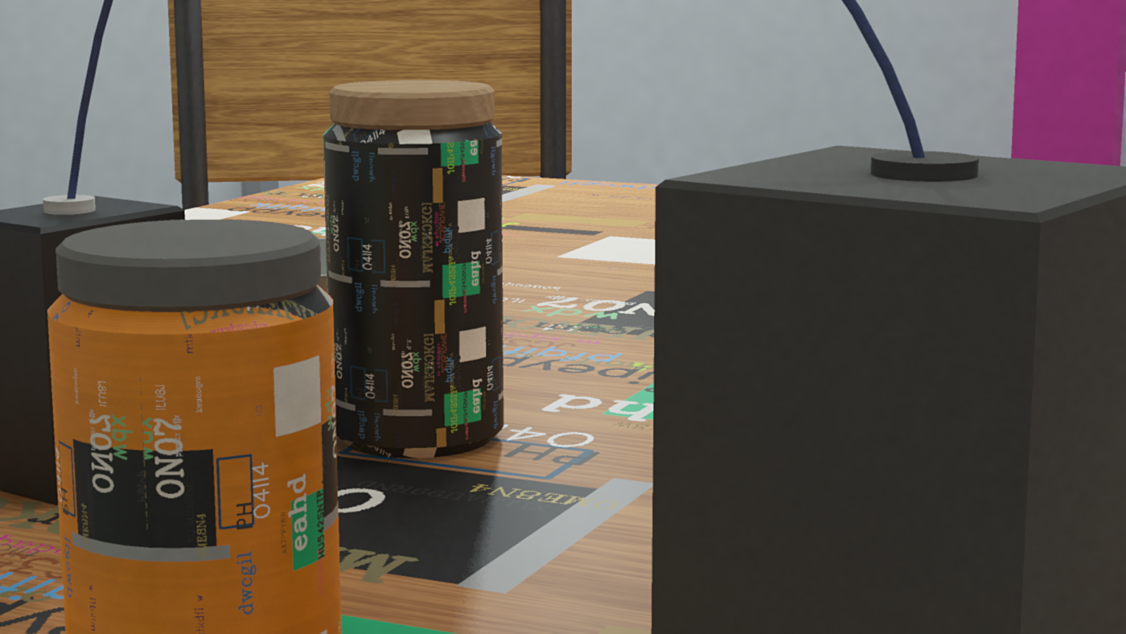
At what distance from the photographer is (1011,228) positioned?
0.47 metres

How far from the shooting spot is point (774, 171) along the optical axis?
1.803ft

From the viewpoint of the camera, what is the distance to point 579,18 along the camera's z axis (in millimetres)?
3523

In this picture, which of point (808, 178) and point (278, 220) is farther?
point (278, 220)

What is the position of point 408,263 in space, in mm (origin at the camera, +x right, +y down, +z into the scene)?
(-63, -22, 784)

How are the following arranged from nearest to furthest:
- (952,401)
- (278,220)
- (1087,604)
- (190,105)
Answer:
(952,401) → (1087,604) → (278,220) → (190,105)

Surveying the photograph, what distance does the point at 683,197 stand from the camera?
52.8cm

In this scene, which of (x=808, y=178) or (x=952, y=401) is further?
(x=808, y=178)

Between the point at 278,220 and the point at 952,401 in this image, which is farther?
the point at 278,220

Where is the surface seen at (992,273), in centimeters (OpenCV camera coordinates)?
(10.7, -1.1, 47.8)

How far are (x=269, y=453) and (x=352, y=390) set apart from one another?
0.26 meters

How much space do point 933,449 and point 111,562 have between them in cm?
23.1

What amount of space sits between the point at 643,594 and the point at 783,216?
0.18 m

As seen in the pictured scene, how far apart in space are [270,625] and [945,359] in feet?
0.68

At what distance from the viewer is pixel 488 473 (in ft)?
2.57

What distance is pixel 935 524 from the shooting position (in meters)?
0.50

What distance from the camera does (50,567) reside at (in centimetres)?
67.0

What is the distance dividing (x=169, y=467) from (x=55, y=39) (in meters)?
3.03

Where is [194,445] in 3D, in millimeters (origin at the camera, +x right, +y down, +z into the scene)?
(-102, 36, 530)

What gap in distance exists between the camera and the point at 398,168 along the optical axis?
77.6 cm

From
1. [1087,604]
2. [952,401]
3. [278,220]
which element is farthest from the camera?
[278,220]

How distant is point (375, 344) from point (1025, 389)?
0.37 metres

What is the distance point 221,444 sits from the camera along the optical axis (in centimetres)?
53.2
